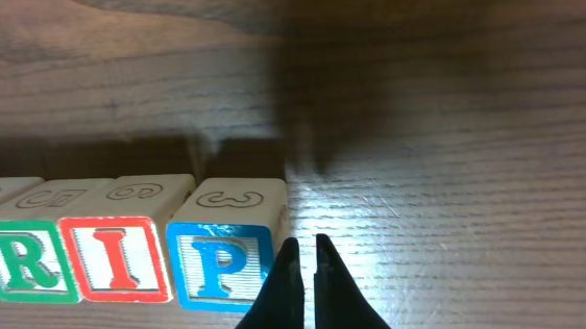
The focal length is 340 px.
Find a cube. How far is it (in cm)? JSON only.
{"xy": [228, 228], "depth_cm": 9.0}
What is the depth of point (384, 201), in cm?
11.6
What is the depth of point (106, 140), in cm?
12.1
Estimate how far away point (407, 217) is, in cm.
11.7
